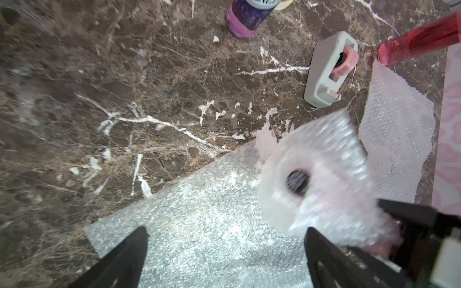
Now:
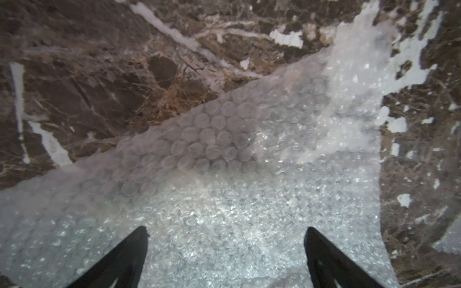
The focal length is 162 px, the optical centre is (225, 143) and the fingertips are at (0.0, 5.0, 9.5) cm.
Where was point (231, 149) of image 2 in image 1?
[221, 181]
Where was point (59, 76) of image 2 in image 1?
[154, 157]
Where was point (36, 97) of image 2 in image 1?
[144, 166]
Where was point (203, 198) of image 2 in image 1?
[208, 206]
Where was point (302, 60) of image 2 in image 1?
[245, 143]
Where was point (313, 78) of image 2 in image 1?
[251, 150]
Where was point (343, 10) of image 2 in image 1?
[257, 126]
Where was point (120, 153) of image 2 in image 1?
[173, 187]
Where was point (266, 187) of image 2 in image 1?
[238, 198]
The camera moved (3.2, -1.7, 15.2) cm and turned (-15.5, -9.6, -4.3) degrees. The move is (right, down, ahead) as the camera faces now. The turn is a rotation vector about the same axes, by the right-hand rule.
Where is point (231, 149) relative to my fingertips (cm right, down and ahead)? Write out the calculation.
Match in image 1: (221, 181)
Lens distortion: small, but non-square pixels can throw off triangulation
Estimated depth ≈ 12.0 cm
Right of the camera = (x − centre x) × depth / focal length = (231 − 225) × 12.0 / 162 = 0.4 cm
Down from the camera = (y − centre y) × depth / focal length = (149 − 143) × 12.0 / 162 = 0.4 cm
Offset = (right, down, depth) − fingertips = (0.4, 0.4, 12.0) − (0.0, 5.0, 9.5) = (0.4, -4.6, 2.5) cm
Between the fingers? no
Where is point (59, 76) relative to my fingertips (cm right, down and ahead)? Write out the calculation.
Match in image 1: (154, 157)
Lens distortion: small
With the camera's turn undone = (154, 157) rotated by (15.5, 9.6, 4.3) degrees = (184, 109)
Disparity in x = 184 − 59 = 125 px
Pixels from centre = 184 − 225 = -41 px
Depth = (focal length × move right − pixels from centre × move ahead) / disparity = (162 × 3.2 − (-41) × 15.2) / 125 = (518.4 − (-623.2)) / 125 = 1141.6 / 125 = 9.1 cm
Right of the camera ≈ -9.4 cm
Down from the camera ≈ -3.6 cm
Offset = (right, down, depth) − fingertips = (-9.4, -3.6, 9.1) − (0.0, 5.0, 9.5) = (-9.4, -8.6, -0.4) cm
Between the fingers? no
